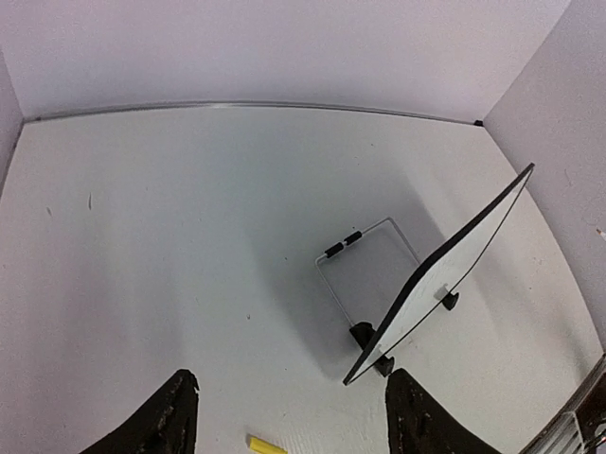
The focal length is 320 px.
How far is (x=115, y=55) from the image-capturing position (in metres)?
0.423

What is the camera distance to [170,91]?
1.709ft

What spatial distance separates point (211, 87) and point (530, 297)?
72.3 centimetres

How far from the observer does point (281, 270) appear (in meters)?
0.402

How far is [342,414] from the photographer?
1.047 ft

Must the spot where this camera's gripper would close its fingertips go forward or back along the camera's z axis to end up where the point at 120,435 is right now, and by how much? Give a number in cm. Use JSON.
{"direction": "back", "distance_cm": 3.9}

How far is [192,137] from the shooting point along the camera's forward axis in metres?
0.484

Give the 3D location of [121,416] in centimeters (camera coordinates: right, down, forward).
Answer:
(-17.9, 20.3, 25.9)

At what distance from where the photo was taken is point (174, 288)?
351 mm

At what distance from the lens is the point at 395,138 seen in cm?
62.2

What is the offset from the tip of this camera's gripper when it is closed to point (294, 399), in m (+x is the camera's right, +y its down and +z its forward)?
(0.000, 0.145, 0.225)

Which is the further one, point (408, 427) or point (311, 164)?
point (311, 164)

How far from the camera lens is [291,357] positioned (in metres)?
0.344

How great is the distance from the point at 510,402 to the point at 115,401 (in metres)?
0.541

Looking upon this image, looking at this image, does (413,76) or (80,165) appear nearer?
(80,165)

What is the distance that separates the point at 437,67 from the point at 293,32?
357 millimetres

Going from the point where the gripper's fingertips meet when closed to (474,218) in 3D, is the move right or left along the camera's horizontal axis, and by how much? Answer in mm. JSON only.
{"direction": "right", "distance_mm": 140}

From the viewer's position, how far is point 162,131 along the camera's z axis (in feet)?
1.554

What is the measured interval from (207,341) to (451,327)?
337mm

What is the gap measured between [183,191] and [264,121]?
20.6 cm

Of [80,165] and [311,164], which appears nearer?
[80,165]

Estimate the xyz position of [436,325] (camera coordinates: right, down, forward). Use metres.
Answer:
(0.201, 0.149, 0.413)

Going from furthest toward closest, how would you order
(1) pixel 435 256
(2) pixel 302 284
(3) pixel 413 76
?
(3) pixel 413 76 → (2) pixel 302 284 → (1) pixel 435 256

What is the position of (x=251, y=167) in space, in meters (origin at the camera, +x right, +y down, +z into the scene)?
(-0.065, -0.080, 0.479)

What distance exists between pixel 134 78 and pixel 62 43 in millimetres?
145

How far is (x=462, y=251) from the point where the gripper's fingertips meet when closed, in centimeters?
21.1

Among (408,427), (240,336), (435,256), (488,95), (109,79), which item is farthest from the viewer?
(488,95)
